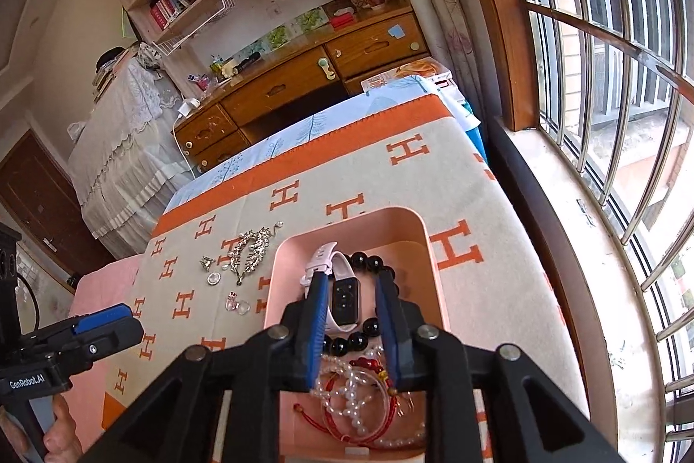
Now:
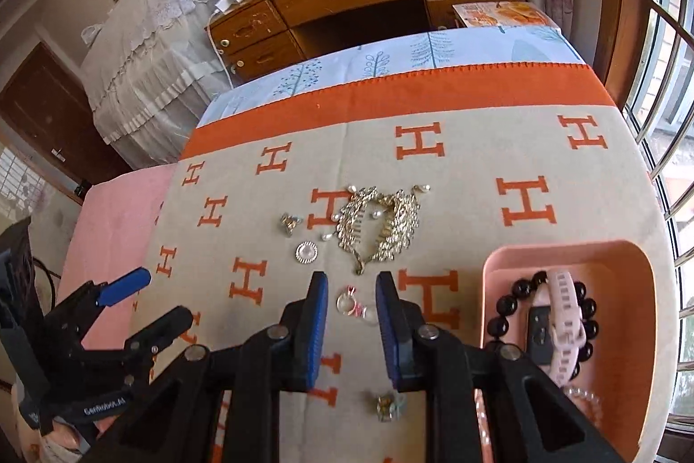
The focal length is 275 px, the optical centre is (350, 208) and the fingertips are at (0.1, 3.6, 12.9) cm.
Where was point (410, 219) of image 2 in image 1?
[264, 243]
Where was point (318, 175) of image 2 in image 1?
[227, 231]
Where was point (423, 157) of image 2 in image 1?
[284, 205]
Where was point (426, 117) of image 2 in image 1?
[292, 178]
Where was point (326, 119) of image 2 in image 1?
[236, 195]
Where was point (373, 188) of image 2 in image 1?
[250, 231]
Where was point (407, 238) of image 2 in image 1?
[261, 255]
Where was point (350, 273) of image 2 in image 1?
[235, 285]
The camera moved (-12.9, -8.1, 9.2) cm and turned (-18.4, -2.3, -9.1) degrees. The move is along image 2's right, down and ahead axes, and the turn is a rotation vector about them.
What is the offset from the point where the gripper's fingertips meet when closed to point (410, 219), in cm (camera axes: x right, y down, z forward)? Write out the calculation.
Same point in image 1: (264, 243)
Lens distortion: small
Corrected for the turn = (264, 243) rotated by (18.4, 2.3, 9.1) degrees = (277, 141)
Shift in x = 277 - 410 = -133 px
Pixels from centre = 277 - 350 = -73 px
Depth = (focal length * move right - pixels from centre * move ahead) / shift = (275 * (-12.9) - (-73) * 9.2) / (-133) = (-3547.5 - (-671.6)) / (-133) = -2875.9 / (-133) = 21.6 cm
Right of the camera = (x - centre x) * depth / focal length = (410 - 350) * 21.6 / 275 = 4.7 cm
Down from the camera = (y - centre y) * depth / focal length = (219 - 208) * 21.6 / 275 = 0.9 cm
Offset = (right, down, depth) - fingertips = (4.7, 0.9, 21.6) - (0.1, 3.6, 12.9) = (4.6, -2.7, 8.7) cm
Between the fingers? no
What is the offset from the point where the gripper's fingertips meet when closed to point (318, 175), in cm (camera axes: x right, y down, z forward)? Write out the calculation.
Same point in image 1: (227, 231)
Lens distortion: too large to triangulate
Depth ~ 28.1 cm
Right of the camera = (x - centre x) * depth / focal length = (318 - 350) * 28.1 / 275 = -3.3 cm
Down from the camera = (y - centre y) * depth / focal length = (175 - 208) * 28.1 / 275 = -3.4 cm
Offset = (right, down, depth) - fingertips = (-3.3, -3.4, 28.1) - (0.1, 3.6, 12.9) = (-3.4, -7.0, 15.2) cm
Between the fingers? no
